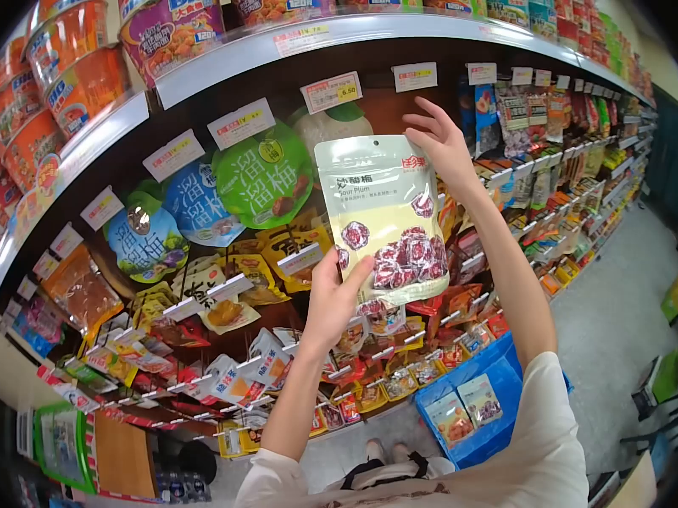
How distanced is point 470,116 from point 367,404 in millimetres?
1372

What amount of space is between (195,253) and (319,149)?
437 mm

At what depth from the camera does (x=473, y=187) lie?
299 mm

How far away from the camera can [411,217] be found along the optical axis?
0.334 metres

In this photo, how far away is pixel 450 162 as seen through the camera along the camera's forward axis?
303 mm

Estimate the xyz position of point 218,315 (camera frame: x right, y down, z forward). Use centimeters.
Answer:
(-31.0, 15.7, 60.4)

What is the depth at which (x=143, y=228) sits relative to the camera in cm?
33.5

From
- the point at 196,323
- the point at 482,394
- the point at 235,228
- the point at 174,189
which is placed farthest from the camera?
the point at 482,394

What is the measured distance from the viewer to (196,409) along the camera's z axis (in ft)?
2.922

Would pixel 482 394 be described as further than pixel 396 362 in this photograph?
No

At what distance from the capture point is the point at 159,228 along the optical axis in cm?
35.1

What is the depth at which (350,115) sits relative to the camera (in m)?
0.386

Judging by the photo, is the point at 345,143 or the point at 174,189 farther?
the point at 174,189

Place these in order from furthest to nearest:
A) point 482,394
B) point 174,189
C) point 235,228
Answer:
point 482,394 > point 235,228 > point 174,189

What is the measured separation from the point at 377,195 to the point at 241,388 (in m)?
0.771

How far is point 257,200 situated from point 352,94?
8.76 inches

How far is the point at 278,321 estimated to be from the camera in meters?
0.724

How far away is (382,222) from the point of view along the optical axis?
330 millimetres

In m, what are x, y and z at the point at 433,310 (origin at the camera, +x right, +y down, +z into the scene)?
(0.322, 0.191, 0.831)

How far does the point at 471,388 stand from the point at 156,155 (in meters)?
1.332

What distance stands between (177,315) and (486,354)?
3.415 ft

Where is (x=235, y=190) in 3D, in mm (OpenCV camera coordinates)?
(-164, -103, 382)

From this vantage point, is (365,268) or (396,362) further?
(396,362)
